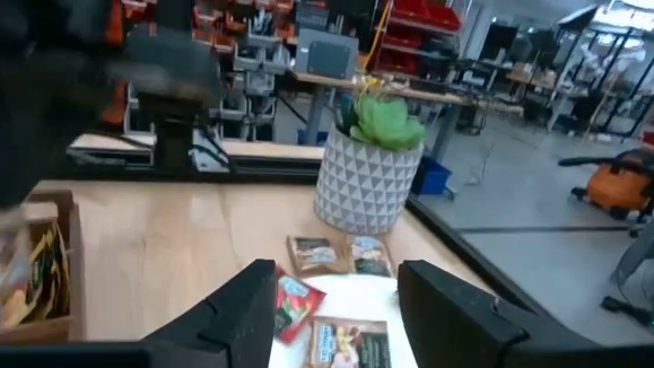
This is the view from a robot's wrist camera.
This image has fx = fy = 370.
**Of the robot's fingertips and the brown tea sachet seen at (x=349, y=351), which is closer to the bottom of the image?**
the brown tea sachet seen at (x=349, y=351)

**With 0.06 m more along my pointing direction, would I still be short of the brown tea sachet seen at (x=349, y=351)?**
yes

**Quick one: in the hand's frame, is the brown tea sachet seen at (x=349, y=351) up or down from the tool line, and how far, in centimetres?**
16.8 cm down

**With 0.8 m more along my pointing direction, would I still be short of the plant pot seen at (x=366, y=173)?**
no

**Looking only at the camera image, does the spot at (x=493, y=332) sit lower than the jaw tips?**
yes

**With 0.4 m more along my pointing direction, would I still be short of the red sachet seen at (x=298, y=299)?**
no

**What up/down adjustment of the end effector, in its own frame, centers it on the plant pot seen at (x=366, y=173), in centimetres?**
6.8 cm down

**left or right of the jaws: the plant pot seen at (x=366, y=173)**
right

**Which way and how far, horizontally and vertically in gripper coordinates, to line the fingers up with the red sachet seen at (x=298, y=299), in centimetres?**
1.3 cm to the left / 15.4 cm down

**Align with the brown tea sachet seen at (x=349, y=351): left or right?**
right

